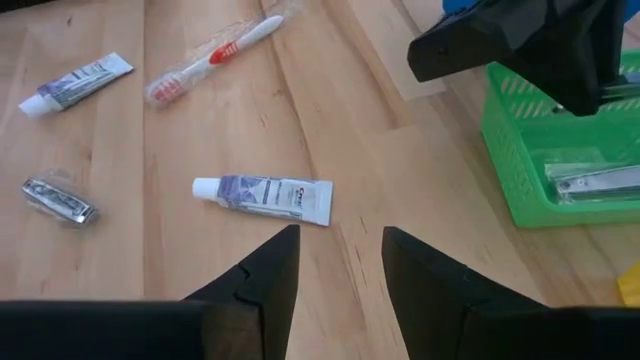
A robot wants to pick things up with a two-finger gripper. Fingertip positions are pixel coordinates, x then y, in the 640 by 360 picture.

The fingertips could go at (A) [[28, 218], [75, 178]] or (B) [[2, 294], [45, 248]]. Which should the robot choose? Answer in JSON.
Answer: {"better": "A", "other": "misses"}

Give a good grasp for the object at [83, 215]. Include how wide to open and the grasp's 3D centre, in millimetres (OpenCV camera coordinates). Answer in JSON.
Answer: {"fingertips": [[51, 227], [88, 190]], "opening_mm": 37, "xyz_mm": [-195, 21, 254]}

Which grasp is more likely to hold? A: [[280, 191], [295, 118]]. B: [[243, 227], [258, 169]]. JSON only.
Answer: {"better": "B", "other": "finger_hits_object"}

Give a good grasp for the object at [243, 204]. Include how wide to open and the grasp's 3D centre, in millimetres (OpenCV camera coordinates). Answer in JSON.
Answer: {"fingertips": [[257, 228], [270, 170]], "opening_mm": 49, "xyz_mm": [-40, 13, 243]}

